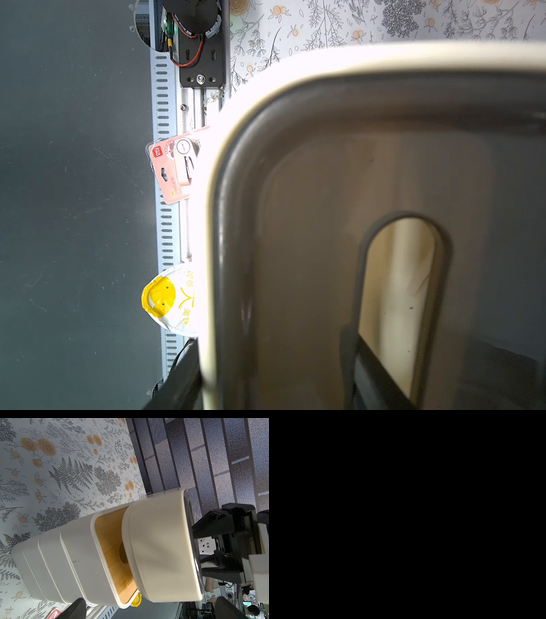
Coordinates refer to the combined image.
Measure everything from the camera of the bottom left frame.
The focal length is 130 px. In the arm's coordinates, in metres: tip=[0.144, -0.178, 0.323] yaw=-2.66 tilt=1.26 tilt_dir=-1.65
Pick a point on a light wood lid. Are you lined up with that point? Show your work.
Light wood lid: pixel (113, 553)
Spot straight below the gripper: (2, 600)
Gap right in the picture ~ 0.024 m
Gap up in the picture ~ 0.050 m
Picture right, in the arm's axes = (cos(yaw), sin(yaw)) = (cos(-2.66), sin(-2.66)) = (-0.886, -0.463)
Picture up, in the arm's axes = (-sin(yaw), cos(yaw)) = (0.463, -0.886)
Move = gap right * picture right + gap up * picture up = 0.024 * (-0.886, -0.463) + 0.050 * (0.463, -0.886) = (0.002, -0.055) m
New position = tip + move = (0.144, -0.178) + (0.002, -0.055) = (0.146, -0.233) m
Distance to move = sqrt(0.002**2 + (-0.055)**2) = 0.055 m
Lined up (within 0.02 m)? 0.055 >= 0.02, so no
